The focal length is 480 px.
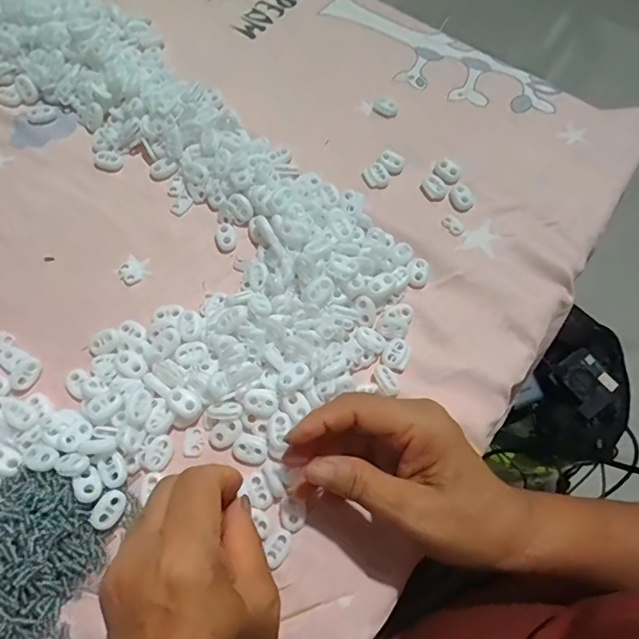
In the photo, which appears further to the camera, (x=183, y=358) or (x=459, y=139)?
(x=459, y=139)

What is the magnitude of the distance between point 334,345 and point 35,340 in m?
0.21

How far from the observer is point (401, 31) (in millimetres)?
453

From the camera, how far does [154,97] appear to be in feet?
1.26

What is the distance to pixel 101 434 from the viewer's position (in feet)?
0.99

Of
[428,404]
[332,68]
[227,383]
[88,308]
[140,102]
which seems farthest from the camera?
[332,68]

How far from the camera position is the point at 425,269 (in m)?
0.35

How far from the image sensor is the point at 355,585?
0.937 feet

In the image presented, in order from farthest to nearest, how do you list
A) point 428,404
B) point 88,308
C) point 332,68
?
point 332,68 → point 88,308 → point 428,404

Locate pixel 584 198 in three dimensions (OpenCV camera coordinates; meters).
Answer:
(0.216, -0.099, 0.392)

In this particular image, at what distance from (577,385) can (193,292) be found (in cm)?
53.4

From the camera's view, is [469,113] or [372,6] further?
[372,6]

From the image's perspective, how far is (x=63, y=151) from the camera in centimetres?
38.9

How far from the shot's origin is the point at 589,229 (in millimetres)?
382

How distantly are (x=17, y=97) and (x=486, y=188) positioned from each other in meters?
0.40

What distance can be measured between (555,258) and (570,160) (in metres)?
0.10

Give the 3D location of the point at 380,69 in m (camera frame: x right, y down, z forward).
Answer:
(0.055, -0.226, 0.436)

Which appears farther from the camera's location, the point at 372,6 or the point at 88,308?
the point at 372,6

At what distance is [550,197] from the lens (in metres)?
0.39

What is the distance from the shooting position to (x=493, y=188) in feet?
1.27

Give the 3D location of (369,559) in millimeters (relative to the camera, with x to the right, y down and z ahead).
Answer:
(31, 146, 293)

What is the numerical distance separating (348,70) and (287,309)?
245 millimetres

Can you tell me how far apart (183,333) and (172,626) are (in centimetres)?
18.1
